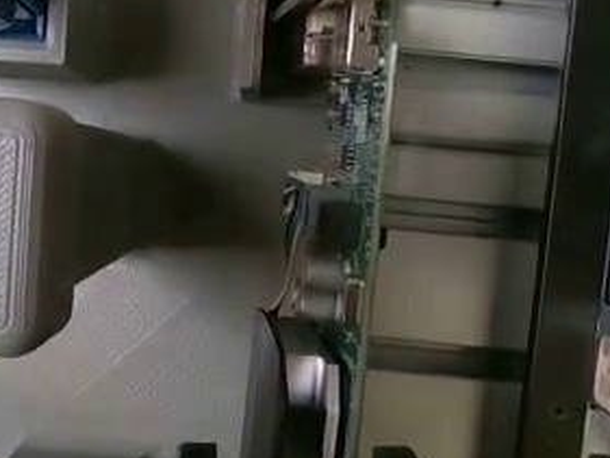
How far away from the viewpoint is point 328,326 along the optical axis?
167mm

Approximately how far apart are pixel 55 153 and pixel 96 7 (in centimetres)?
12.9

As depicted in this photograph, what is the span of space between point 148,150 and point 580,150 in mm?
112

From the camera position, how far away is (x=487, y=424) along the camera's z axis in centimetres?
24.5

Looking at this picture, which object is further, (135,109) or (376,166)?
(135,109)

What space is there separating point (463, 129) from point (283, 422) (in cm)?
11.3

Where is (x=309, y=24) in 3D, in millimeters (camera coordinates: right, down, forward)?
(1, -41, 174)

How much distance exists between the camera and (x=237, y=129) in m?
0.23

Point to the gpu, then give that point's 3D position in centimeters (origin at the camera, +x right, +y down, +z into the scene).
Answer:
(363, 192), at (1.1, -0.7, 16.2)

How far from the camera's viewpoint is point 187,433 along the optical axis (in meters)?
0.23

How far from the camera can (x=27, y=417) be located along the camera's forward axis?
233 mm

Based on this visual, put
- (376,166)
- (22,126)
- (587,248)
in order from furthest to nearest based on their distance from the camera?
1. (587,248)
2. (376,166)
3. (22,126)

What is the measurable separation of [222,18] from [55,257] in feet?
0.47

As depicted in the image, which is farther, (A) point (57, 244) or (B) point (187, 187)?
(B) point (187, 187)

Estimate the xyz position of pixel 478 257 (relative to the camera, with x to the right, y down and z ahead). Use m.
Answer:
(0.048, 0.008, 0.243)

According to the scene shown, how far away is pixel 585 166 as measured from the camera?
0.22 metres

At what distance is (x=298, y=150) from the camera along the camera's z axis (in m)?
0.23

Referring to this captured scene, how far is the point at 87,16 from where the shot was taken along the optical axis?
20.4 cm
